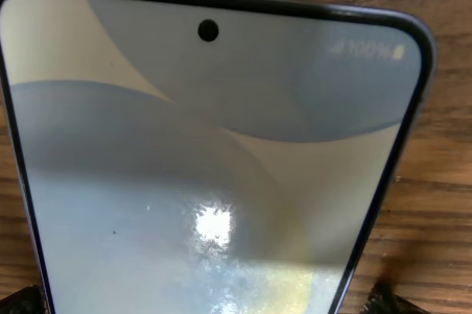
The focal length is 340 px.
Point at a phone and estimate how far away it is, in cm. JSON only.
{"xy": [210, 115], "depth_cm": 6.9}
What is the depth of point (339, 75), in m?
0.064
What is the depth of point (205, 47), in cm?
6.3
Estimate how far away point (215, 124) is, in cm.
7.0
